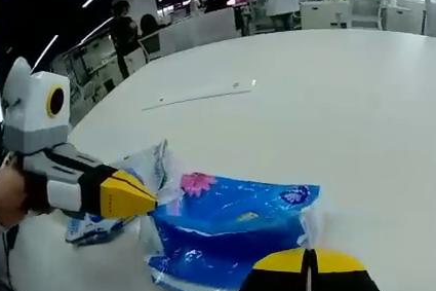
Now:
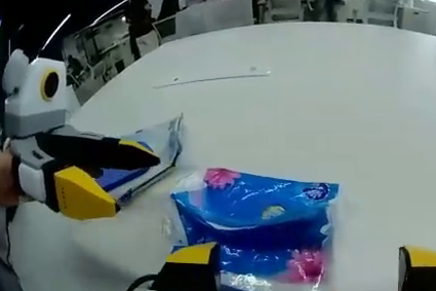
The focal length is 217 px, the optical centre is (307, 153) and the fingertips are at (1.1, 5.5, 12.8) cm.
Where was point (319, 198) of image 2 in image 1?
[297, 203]
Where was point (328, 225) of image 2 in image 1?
[305, 236]
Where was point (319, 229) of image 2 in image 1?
[295, 240]
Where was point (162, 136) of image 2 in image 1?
[148, 162]
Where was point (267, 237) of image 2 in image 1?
[242, 248]
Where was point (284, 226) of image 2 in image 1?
[259, 234]
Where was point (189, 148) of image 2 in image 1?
[174, 173]
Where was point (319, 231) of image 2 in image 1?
[295, 242]
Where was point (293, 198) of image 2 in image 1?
[269, 203]
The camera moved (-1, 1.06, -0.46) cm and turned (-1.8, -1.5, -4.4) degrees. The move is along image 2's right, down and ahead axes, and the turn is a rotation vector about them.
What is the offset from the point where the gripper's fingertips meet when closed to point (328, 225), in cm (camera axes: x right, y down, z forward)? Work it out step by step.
In image 1: (305, 236)
Lens distortion: too large to triangulate
Depth by eye: about 14.0 cm
Right of the camera: about 1.4 cm
Down from the camera: about 4.8 cm
Offset = (right, down, depth) - fingertips = (1.4, 4.8, 14.0) - (1.1, 5.5, 12.8) = (0.3, -0.7, 1.2) cm
Between the fingers? maybe
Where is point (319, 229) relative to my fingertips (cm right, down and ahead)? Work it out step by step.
In image 1: (295, 240)
Lens distortion: too large to triangulate
Depth by eye: about 14.1 cm
Right of the camera: about 0.8 cm
Down from the camera: about 5.2 cm
Offset = (right, down, depth) - fingertips = (0.8, 5.2, 14.1) - (1.1, 5.5, 12.8) = (-0.3, -0.3, 1.3) cm
Between the fingers? maybe
